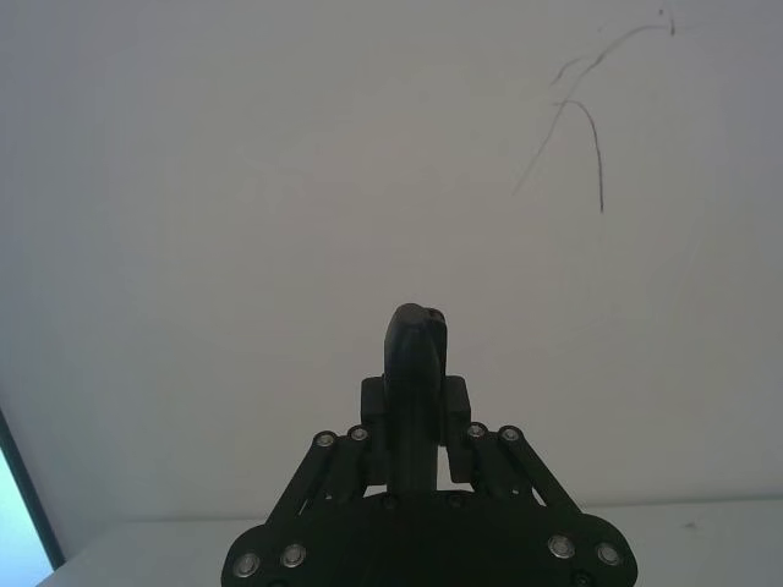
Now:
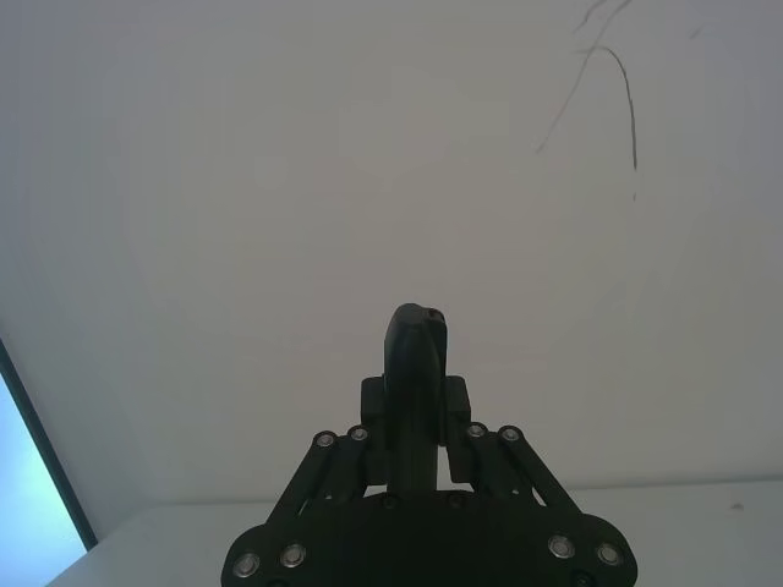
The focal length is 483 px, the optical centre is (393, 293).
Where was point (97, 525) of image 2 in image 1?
[66, 542]
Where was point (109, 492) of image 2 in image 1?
[81, 507]
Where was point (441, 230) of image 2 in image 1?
[423, 259]
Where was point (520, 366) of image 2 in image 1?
[493, 389]
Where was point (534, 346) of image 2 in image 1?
[506, 370]
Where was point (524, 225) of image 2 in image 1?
[500, 258]
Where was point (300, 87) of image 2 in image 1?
[295, 121]
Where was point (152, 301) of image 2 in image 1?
[138, 317]
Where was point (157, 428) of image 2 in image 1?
[135, 443]
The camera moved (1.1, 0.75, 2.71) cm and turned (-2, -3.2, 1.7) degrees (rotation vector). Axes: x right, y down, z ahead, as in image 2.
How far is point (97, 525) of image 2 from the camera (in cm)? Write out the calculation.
In image 1: (66, 542)
Lens distortion: small
With the camera's turn undone = (66, 542) rotated by (2, 3.2, -1.7) degrees = (116, 522)
Disparity in x = 116 - 97 = 19 px
Pixels from centre = 116 - 393 = -277 px
Depth = (focal length * move right - pixels from centre * move ahead) / disparity = (483 * 1.1 - (-277) * 2.71) / 19 = (531.3 - (-750.67)) / 19 = 1281.97 / 19 = 67.5 cm
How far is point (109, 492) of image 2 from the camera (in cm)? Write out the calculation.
In image 1: (81, 507)
Lens distortion: small
With the camera's turn undone = (81, 507) rotated by (2, 3.2, -1.7) degrees = (128, 489)
Disparity in x = 128 - 109 = 19 px
Pixels from centre = 128 - 393 = -265 px
Depth = (focal length * move right - pixels from centre * move ahead) / disparity = (483 * 1.1 - (-265) * 2.71) / 19 = (531.3 - (-718.15)) / 19 = 1249.45 / 19 = 65.8 cm
